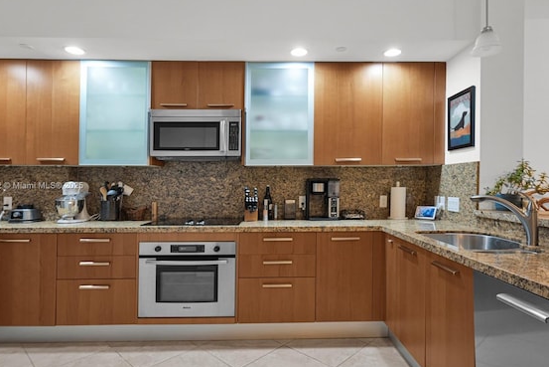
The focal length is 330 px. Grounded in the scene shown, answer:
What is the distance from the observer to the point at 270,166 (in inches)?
122

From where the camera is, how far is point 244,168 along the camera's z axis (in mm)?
3165

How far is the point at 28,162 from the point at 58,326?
1369mm

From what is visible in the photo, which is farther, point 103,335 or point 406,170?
point 406,170

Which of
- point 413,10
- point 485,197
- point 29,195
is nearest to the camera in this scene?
point 485,197

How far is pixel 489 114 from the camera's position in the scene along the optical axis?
2.42 metres

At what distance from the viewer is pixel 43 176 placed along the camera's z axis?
10.1 ft

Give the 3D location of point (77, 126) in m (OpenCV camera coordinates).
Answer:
(-1.68, -0.48, 2.80)

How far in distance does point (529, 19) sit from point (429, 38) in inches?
61.8

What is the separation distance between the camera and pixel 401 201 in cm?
306

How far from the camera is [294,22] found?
2463 millimetres

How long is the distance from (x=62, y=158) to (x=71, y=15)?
1129 mm

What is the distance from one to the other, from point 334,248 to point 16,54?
305cm

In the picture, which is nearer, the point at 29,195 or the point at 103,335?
the point at 103,335

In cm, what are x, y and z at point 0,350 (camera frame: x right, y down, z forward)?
(-201, 122, 238)

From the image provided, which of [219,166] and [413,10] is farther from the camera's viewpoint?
[219,166]

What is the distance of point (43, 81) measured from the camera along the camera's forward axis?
2.78m

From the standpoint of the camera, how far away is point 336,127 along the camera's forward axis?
286 centimetres

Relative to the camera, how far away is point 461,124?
102 inches

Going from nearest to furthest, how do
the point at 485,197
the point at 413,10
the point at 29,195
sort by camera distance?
the point at 485,197 → the point at 413,10 → the point at 29,195

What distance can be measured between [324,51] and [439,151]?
51.9 inches

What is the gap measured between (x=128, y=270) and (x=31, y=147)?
1.38 metres

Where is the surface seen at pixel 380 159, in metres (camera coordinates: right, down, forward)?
(0.93, -0.21, 2.87)
